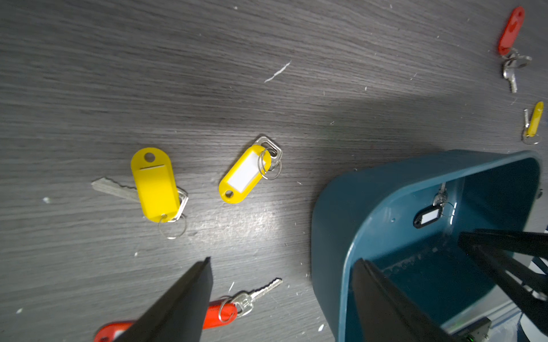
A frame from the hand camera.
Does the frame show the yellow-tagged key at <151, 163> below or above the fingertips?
above
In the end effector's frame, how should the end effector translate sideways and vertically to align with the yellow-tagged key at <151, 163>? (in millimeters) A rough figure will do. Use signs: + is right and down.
[-82, -34]
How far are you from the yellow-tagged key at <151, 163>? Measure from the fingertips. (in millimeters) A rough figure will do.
101
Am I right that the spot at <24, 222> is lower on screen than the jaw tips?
no
